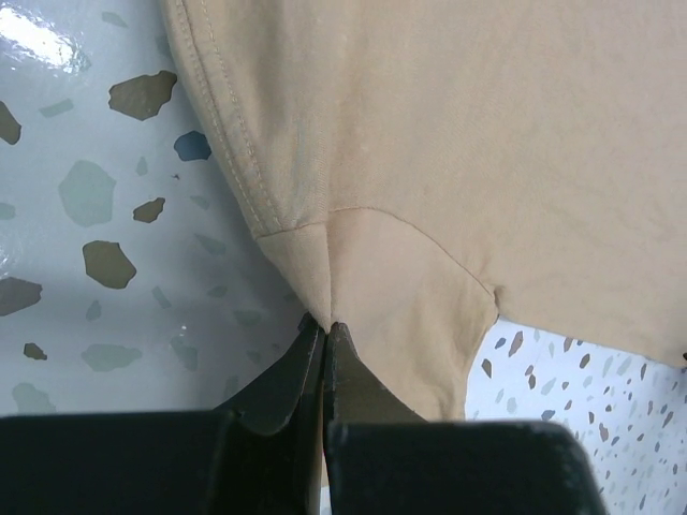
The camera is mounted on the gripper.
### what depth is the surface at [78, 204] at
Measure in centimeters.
15.2 cm

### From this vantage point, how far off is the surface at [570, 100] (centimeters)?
29.1 cm

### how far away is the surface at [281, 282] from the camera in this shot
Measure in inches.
7.9 in

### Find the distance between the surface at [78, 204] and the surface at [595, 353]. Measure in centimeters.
40.7 cm

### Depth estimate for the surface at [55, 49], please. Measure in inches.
5.5 in

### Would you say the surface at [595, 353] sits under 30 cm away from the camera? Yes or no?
no

